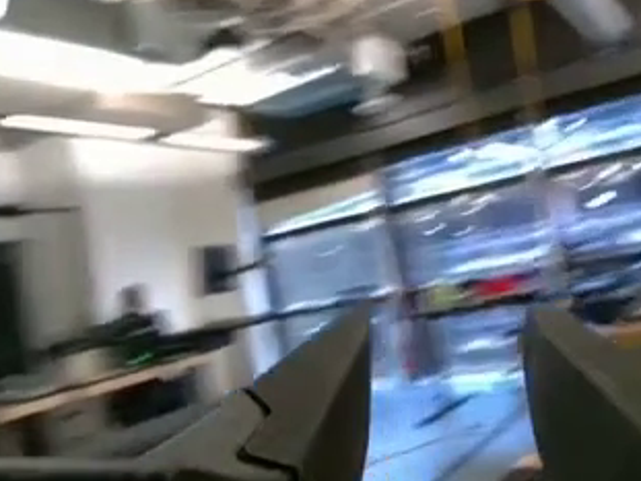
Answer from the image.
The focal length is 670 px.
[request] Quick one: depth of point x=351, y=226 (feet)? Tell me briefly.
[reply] It's roughly 18.0 feet from the lens.
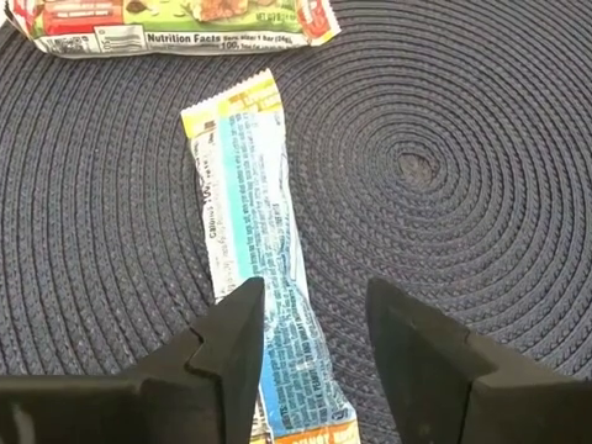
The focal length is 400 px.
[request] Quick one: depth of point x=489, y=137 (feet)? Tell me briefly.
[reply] It's roughly 0.6 feet from the lens.
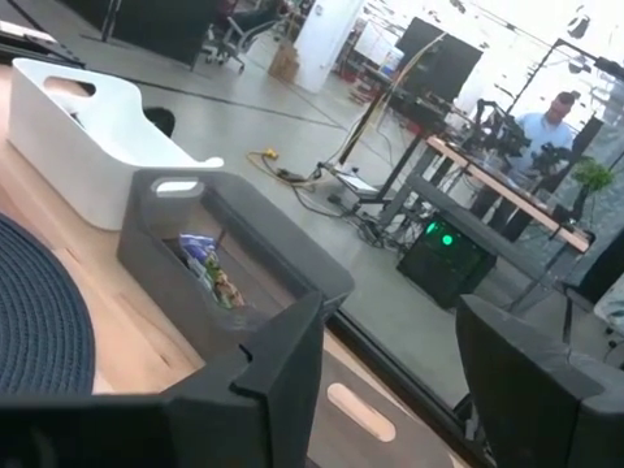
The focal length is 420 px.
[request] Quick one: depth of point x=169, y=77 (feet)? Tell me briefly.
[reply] It's roughly 13.2 feet from the lens.
